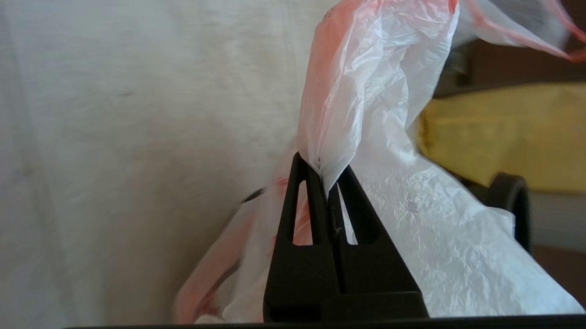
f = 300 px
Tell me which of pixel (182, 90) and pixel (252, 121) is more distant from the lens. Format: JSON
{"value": "pixel (252, 121)"}
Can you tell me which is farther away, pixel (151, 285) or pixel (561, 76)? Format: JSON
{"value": "pixel (561, 76)"}
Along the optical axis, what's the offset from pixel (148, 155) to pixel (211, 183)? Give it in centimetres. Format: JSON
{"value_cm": 5.8}
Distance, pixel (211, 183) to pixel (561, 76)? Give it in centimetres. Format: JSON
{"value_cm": 73.1}
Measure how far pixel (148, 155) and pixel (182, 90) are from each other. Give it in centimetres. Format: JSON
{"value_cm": 7.3}
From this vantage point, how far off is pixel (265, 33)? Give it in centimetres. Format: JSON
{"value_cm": 37.1}
